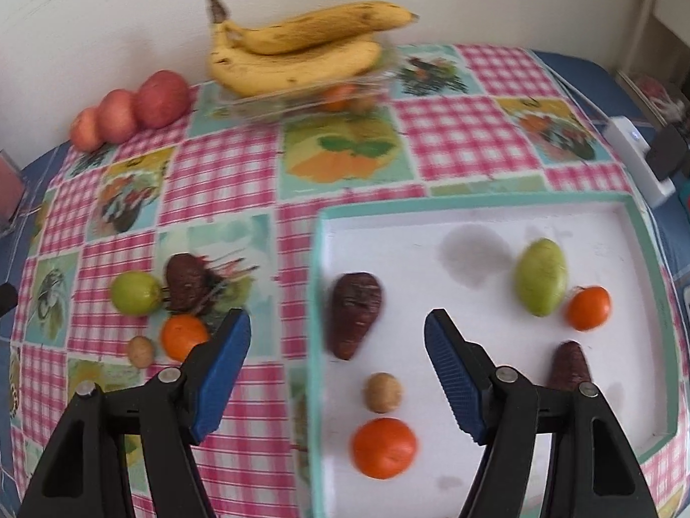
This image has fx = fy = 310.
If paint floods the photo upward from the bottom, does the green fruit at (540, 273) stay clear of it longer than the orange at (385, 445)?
yes
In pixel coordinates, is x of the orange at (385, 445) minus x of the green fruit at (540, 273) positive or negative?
negative
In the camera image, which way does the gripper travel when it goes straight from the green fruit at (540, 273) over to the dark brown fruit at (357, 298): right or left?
left
